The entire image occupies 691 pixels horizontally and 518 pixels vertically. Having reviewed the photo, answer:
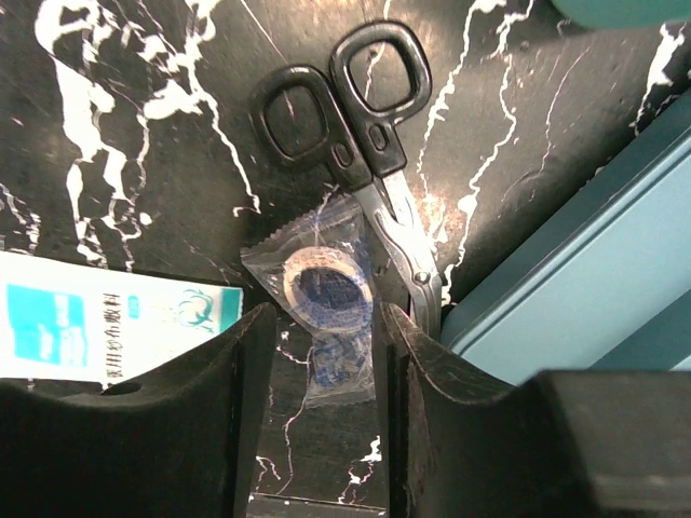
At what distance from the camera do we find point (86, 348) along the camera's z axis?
17.8 cm

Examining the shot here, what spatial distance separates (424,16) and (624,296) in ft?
0.46

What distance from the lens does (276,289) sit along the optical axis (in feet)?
0.51

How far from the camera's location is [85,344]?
178mm

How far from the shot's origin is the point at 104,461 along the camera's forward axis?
0.05 meters

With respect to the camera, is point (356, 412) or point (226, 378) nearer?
point (226, 378)

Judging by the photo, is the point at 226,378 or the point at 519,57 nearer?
the point at 226,378

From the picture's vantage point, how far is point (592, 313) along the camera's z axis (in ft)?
0.60

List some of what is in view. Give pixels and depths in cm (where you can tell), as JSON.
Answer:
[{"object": "tape packet", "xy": [324, 286], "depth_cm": 15.3}, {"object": "tray", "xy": [561, 270]}]

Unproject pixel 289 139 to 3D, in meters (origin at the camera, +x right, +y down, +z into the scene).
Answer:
(-0.020, -0.043, 0.150)

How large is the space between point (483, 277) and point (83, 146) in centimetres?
15.9

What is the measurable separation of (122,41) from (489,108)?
0.406 feet

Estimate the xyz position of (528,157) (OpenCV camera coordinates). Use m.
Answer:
(0.067, -0.039, 0.155)

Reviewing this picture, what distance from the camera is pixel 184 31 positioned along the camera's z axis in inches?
5.30

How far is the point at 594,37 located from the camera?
139mm

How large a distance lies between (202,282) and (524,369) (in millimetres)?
147

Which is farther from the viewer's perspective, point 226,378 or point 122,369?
point 122,369

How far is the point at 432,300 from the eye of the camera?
0.574 feet
